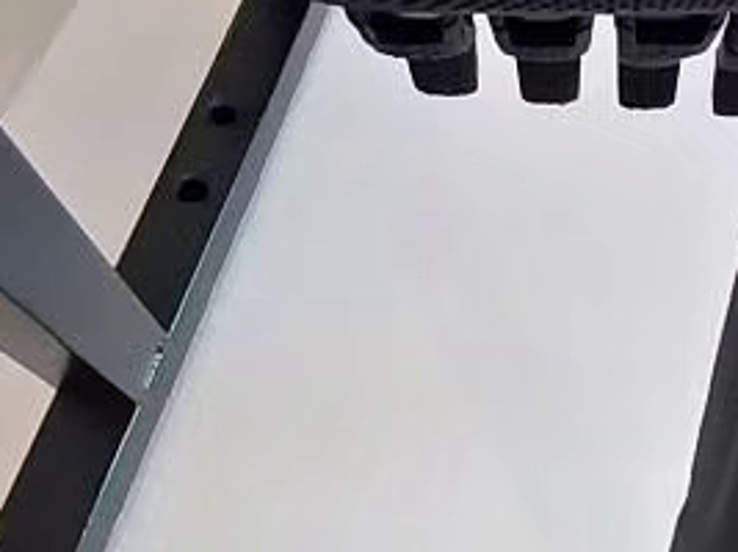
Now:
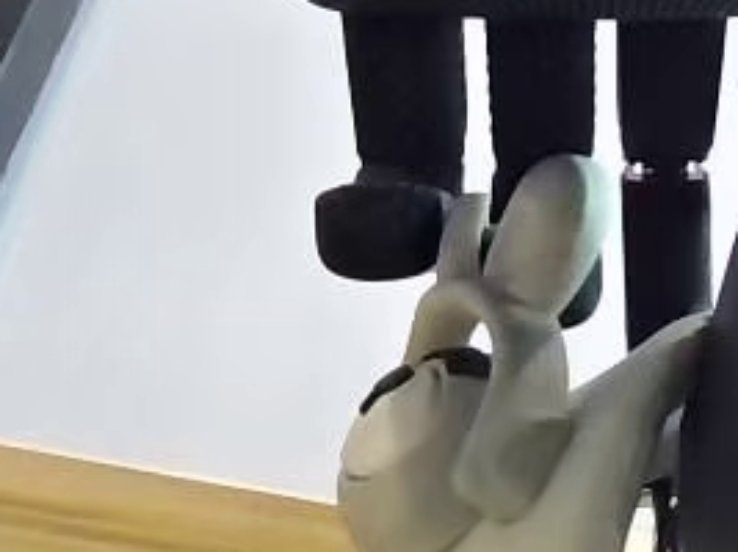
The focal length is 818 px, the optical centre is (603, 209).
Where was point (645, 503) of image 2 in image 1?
out of view
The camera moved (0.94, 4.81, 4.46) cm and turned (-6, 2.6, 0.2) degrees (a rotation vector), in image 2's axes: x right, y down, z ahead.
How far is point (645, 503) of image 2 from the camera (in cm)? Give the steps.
Same point in image 1: out of view, so can't triangulate
Estimated depth: about 7.5 cm
